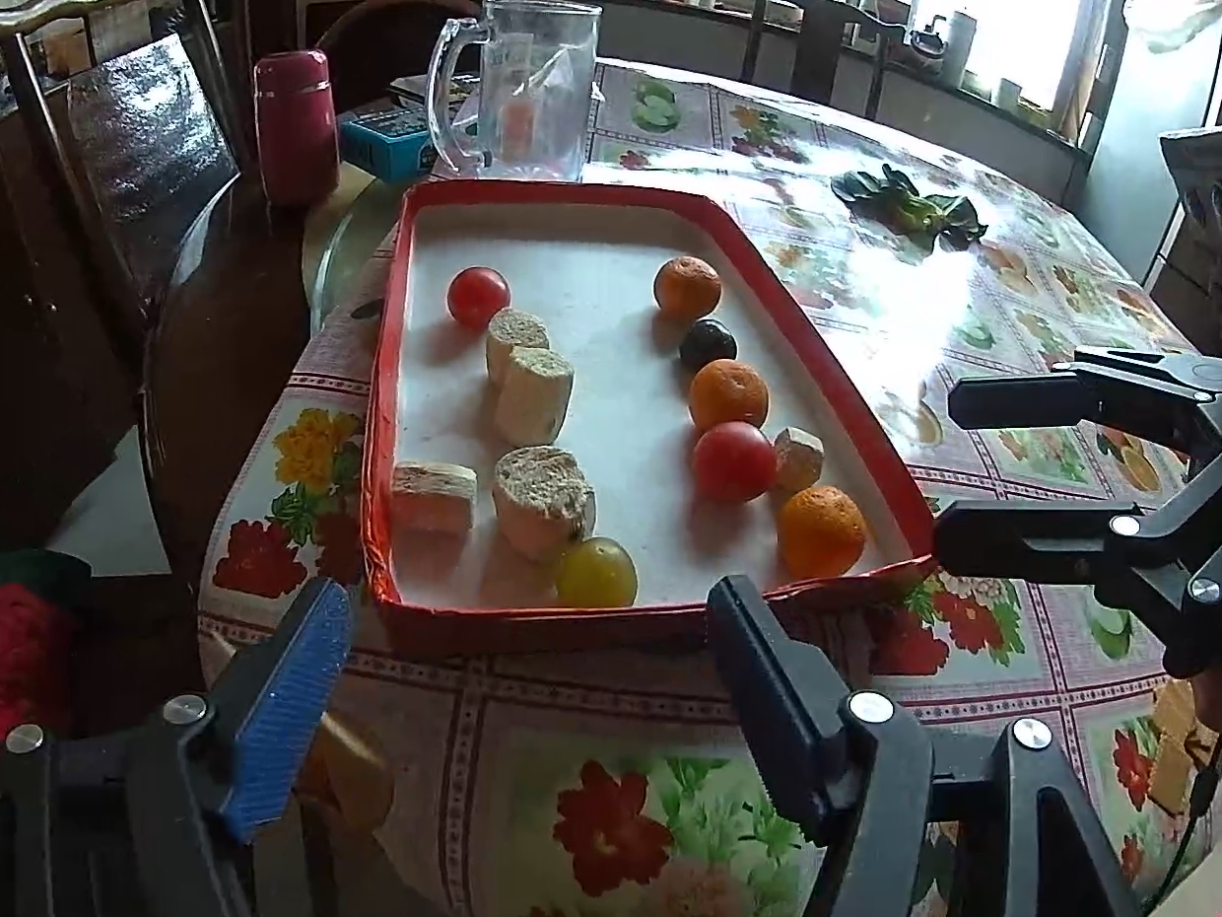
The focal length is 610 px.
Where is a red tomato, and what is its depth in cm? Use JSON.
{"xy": [734, 457], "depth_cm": 21.8}
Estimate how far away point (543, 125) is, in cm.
38.3
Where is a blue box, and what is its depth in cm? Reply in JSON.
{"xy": [389, 140], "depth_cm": 42.8}
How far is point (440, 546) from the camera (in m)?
0.209
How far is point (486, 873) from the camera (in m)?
0.152
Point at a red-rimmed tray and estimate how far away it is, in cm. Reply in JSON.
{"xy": [581, 251], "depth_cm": 36.6}
